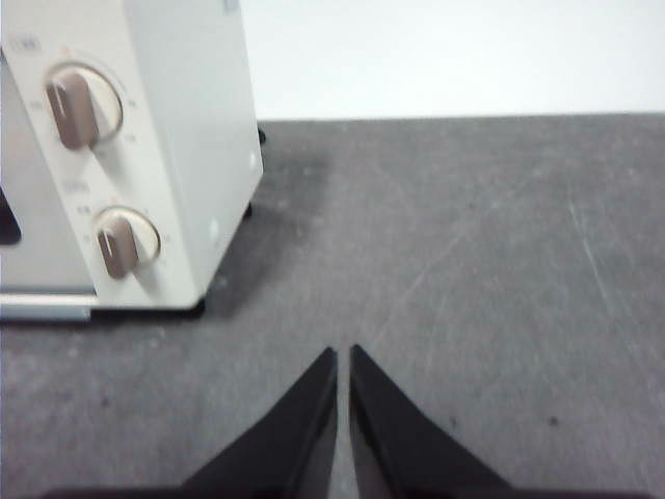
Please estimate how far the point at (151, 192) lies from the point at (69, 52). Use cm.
7.4 centimeters.
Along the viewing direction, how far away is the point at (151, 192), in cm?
25.2 centimeters.
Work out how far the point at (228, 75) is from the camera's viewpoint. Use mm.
344 millimeters.
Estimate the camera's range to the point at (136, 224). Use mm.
261 millimeters.
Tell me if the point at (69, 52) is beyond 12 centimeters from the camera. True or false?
True.
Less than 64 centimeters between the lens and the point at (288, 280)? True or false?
True.
